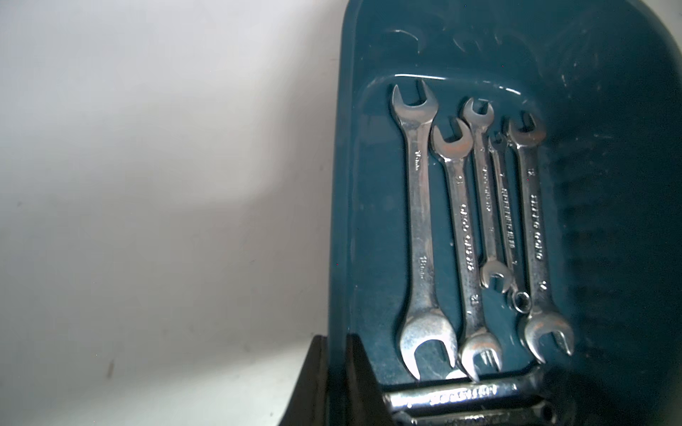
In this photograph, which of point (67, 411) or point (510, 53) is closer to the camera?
point (67, 411)

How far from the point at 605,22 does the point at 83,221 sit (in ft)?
1.008

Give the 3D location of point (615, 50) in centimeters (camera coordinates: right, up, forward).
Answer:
(15.6, 8.3, 13.4)

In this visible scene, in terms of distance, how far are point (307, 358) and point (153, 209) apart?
0.408ft

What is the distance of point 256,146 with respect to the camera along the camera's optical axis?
15.1cm

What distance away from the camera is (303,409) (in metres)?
0.060

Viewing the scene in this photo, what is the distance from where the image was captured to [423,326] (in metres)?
0.137

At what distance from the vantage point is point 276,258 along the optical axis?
0.141m

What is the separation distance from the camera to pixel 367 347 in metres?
0.135

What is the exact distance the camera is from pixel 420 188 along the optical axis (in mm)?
151

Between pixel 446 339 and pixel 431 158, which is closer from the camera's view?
pixel 446 339

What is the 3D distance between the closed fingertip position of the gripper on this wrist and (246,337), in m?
0.066

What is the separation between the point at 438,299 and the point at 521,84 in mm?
152

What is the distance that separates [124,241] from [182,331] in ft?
0.193

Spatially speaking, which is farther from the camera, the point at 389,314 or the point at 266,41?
the point at 266,41

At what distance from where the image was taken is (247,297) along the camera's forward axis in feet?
0.449

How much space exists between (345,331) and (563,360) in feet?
0.533

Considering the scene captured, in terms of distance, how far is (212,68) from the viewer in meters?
0.157

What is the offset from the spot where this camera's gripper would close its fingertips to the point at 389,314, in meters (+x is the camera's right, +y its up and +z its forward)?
(0.030, -0.007, 0.043)

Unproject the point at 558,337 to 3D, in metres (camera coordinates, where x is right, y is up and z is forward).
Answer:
(0.137, -0.075, 0.147)

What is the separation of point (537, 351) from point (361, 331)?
0.109 m

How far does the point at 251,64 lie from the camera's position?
0.160 meters

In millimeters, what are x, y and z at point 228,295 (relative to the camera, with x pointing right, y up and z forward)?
(-62, -46, 136)

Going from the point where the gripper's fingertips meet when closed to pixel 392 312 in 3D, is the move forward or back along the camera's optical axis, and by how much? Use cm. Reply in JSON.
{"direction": "forward", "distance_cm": 4.4}

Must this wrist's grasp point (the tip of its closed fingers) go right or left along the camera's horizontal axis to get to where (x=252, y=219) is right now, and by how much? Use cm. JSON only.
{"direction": "left", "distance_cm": 5.1}
